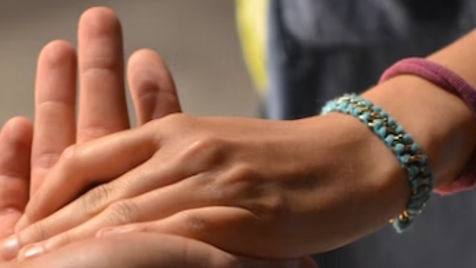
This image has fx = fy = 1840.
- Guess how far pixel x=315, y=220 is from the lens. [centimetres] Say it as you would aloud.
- eighty-one centimetres
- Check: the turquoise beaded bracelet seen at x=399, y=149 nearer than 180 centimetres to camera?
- yes
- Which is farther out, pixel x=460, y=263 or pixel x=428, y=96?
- pixel x=460, y=263
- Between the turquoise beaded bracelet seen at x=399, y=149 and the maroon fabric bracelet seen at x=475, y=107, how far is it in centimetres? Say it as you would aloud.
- four centimetres
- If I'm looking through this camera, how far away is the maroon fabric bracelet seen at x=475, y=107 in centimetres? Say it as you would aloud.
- eighty-four centimetres
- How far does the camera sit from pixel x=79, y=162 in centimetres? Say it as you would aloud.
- eighty-one centimetres
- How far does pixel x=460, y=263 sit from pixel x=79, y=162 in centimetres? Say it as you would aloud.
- thirty-seven centimetres
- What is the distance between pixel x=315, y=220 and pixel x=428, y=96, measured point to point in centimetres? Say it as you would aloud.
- eight centimetres
